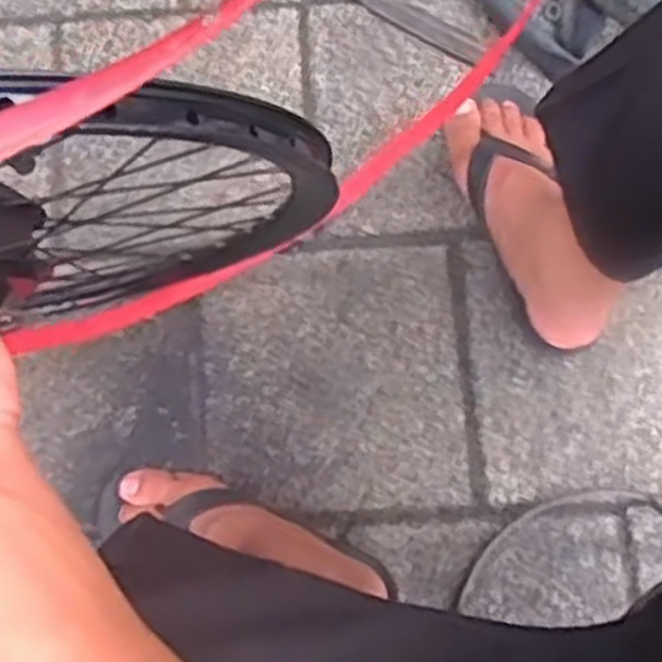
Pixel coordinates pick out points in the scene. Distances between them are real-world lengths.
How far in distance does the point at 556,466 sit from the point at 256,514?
285mm

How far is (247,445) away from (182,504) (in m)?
0.090

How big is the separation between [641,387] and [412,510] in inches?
9.28

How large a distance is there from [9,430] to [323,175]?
26.8cm

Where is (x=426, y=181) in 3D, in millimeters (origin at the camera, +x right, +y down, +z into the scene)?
(91, -145, 927)

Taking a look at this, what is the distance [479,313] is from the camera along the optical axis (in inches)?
35.97

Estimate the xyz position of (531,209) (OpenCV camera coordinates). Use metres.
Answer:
(0.165, -0.103, 0.817)

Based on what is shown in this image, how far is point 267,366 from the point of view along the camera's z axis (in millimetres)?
898

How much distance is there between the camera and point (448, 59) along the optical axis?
933mm

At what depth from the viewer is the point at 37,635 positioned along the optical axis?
32.2 cm

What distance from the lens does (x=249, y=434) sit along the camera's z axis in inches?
35.14

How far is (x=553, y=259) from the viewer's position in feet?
2.667

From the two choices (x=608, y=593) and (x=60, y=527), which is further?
(x=608, y=593)

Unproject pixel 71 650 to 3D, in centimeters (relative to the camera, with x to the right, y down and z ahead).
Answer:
(-8.6, 10.4, 32.3)

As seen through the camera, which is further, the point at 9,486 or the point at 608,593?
the point at 608,593

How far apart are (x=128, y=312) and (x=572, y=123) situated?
1.245 feet

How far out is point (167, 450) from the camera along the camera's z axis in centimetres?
89.2

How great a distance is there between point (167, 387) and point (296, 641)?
494 millimetres

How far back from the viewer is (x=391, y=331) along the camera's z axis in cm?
90.9

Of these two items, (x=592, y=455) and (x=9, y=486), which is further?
(x=592, y=455)

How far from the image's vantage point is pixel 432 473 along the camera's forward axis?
2.954 feet
